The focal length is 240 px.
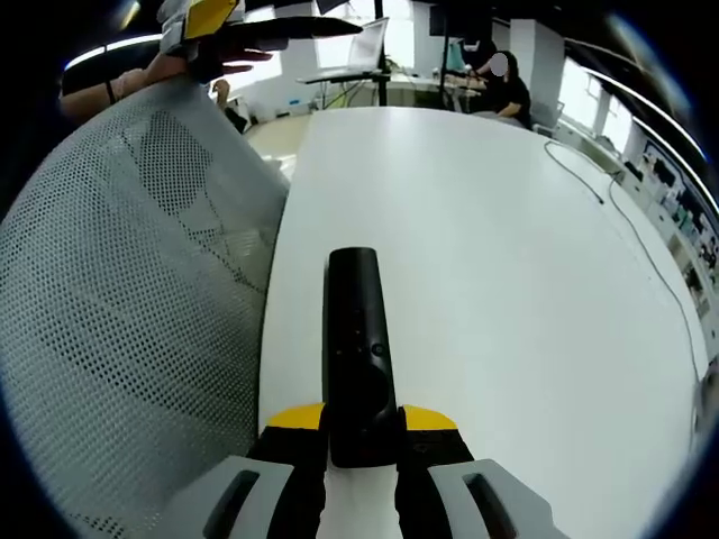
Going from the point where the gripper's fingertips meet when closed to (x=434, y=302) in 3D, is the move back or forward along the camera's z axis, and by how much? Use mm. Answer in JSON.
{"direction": "forward", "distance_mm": 43}

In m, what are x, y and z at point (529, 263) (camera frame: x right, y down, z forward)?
(0.169, -0.027, 0.191)

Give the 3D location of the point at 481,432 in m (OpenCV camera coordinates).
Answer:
(0.076, 0.089, 0.115)

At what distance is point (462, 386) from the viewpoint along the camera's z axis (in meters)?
0.13

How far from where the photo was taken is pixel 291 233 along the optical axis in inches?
8.66

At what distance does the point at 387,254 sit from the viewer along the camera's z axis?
0.655 feet

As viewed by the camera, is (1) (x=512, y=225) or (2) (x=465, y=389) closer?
(2) (x=465, y=389)

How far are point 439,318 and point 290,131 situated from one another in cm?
335.1

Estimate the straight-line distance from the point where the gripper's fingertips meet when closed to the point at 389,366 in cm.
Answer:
1.3

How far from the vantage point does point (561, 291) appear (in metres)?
0.17

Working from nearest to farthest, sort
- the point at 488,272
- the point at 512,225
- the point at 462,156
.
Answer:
the point at 488,272, the point at 512,225, the point at 462,156

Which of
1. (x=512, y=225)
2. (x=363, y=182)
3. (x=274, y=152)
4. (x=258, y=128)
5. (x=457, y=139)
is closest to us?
(x=512, y=225)

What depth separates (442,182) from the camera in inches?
10.67

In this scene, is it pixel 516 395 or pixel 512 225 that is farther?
pixel 512 225

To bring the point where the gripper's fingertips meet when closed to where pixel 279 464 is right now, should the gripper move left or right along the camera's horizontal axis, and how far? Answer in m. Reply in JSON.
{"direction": "left", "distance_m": 0.035}

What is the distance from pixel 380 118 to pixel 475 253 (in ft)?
1.53

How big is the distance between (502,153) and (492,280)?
0.37 metres

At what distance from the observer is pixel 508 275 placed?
183mm

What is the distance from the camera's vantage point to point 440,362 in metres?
0.14

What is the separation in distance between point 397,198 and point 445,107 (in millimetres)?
2015

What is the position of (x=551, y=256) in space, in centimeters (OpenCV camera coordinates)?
(20.9, -3.7, 19.6)

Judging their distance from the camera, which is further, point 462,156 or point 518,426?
point 462,156

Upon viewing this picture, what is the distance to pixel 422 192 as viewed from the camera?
0.835ft

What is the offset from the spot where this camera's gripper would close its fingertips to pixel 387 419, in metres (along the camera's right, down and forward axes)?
(0.003, 0.012, -0.018)

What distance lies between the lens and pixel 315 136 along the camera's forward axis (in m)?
0.39

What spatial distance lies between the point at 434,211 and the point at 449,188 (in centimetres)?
6.3

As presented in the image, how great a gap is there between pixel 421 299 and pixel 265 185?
20.2cm
